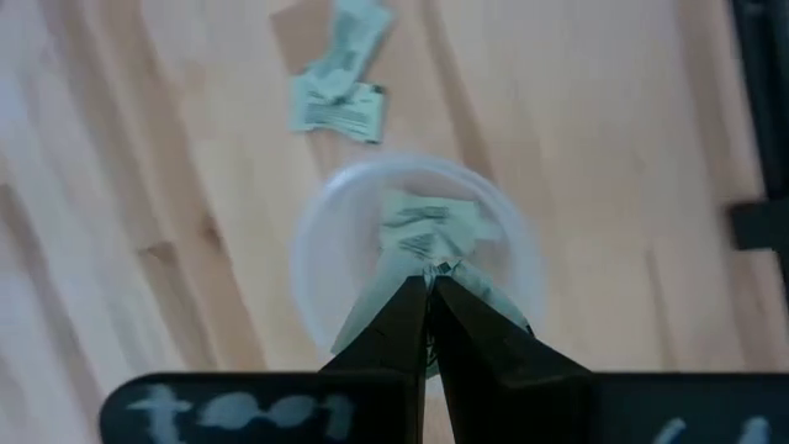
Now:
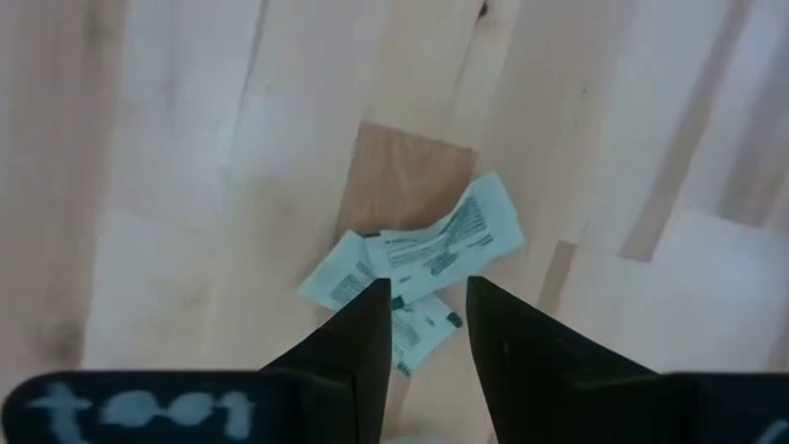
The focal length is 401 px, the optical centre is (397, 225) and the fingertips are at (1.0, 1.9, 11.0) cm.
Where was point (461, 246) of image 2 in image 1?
[352, 42]
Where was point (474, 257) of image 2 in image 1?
[363, 43]
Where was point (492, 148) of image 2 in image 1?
out of view
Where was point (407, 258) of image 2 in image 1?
[327, 68]
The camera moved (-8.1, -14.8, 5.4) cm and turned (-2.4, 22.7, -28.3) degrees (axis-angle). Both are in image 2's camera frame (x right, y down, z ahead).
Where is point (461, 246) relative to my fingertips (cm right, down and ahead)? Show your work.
Match in image 1: (352, 42)
Lens distortion: small
Corrected for the turn = (352, 42) rotated by (2.4, -22.7, 28.3) degrees = (292, -35)
Shift in y = -35 - 246 = -281 px
Pixels from centre = -35 - 225 = -260 px
Depth = (focal length * move down - pixels from centre * move ahead) / shift = (401 * (-14.8) - (-260) * 5.4) / (-281) = (-5934.8 - (-1404)) / (-281) = -4530.8 / (-281) = 16.1 cm
Right of the camera = (x - centre x) * depth / focal length = (461 - 397) * 16.1 / 401 = 2.6 cm
Down from the camera = (y - centre y) * depth / focal length = (246 - 225) * 16.1 / 401 = 0.8 cm
Offset = (right, down, depth) - fingertips = (2.6, 0.8, 16.1) - (1.0, 1.9, 11.0) = (1.6, -1.1, 5.1) cm
Between the fingers? no
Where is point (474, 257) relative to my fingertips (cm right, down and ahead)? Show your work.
Match in image 1: (363, 43)
Lens distortion: small
Corrected for the turn = (363, 43) rotated by (2.4, -22.7, 28.3) degrees = (303, -25)
Shift in y = -25 - 257 = -282 px
Pixels from centre = -25 - 225 = -250 px
Depth = (focal length * move down - pixels from centre * move ahead) / shift = (401 * (-14.8) - (-250) * 5.4) / (-282) = (-5934.8 - (-1350)) / (-282) = -4584.8 / (-282) = 16.3 cm
Right of the camera = (x - centre x) * depth / focal length = (474 - 397) * 16.3 / 401 = 3.1 cm
Down from the camera = (y - centre y) * depth / focal length = (257 - 225) * 16.3 / 401 = 1.3 cm
Offset = (right, down, depth) - fingertips = (3.1, 1.3, 16.3) - (1.0, 1.9, 11.0) = (2.1, -0.6, 5.3) cm
Between the fingers? no
